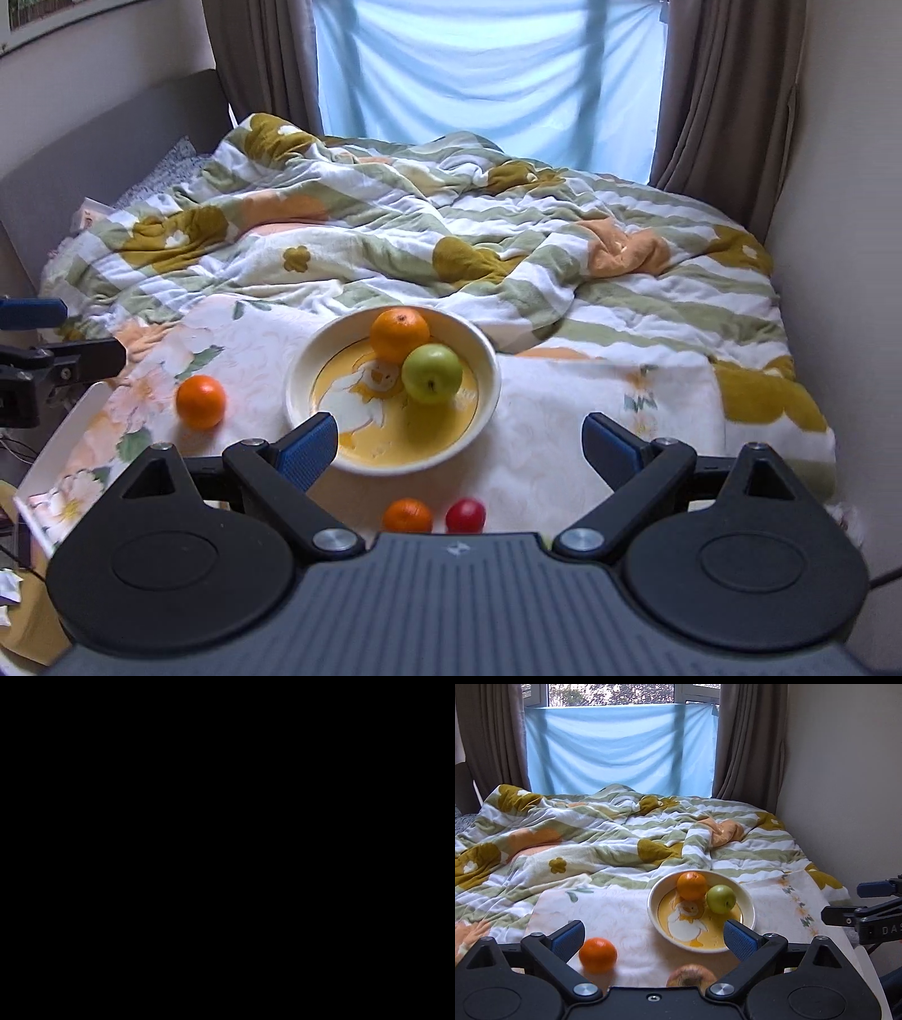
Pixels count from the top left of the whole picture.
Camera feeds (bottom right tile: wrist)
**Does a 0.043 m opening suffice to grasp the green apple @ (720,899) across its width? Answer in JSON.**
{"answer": false}

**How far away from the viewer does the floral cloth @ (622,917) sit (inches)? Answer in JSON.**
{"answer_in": 16.3}

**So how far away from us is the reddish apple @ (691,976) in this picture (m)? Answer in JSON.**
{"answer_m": 0.268}

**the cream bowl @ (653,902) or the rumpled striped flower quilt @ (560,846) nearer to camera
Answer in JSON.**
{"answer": "cream bowl"}

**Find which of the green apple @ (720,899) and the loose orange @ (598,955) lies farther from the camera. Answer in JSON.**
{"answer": "green apple"}

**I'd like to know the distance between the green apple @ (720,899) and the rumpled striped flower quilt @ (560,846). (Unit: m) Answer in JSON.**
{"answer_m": 0.661}

